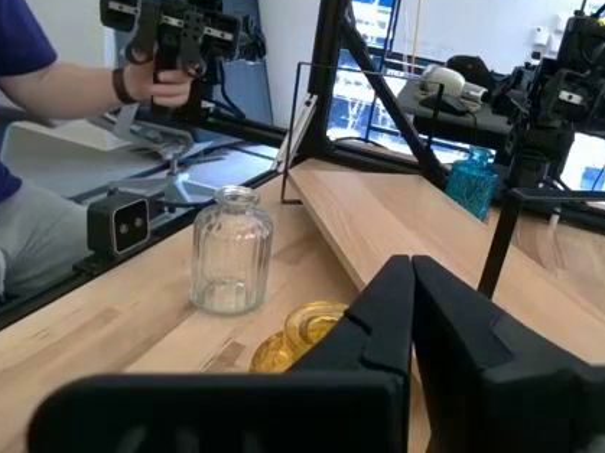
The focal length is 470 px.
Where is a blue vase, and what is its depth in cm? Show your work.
Pixel: (474, 176)
Edge pixels: (451, 174), (494, 188)
Size in pixels = sqrt((494 - 451)**2 + (188 - 174)**2) = 45 px
Real size ~ 6.0 cm
Depth = focal length * real size / size in pixels = 470 * 6.0 / 45 = 62.7 cm
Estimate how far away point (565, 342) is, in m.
0.355
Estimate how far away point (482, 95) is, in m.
1.309
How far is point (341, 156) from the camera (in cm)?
81.6
